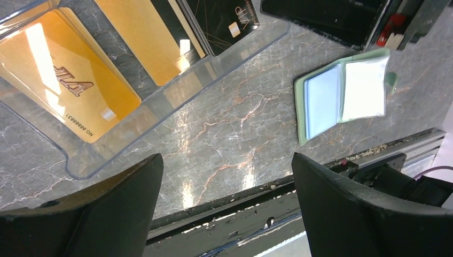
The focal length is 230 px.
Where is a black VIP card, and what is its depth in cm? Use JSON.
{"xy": [225, 17], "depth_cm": 19.8}
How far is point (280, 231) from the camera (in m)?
0.41
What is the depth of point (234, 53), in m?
0.24
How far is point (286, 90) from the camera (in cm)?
29.6
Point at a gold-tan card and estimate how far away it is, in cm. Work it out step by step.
Position in the image: (54, 67)
Edge pixels: (41, 105), (91, 49)
Apparent size = √((91 - 41)² + (105 - 49)²) = 75 px
Actual size ≈ 5.5 cm
Distance = focal length · actual size / apparent size = 230 · 5.5 / 75 = 16.9 cm
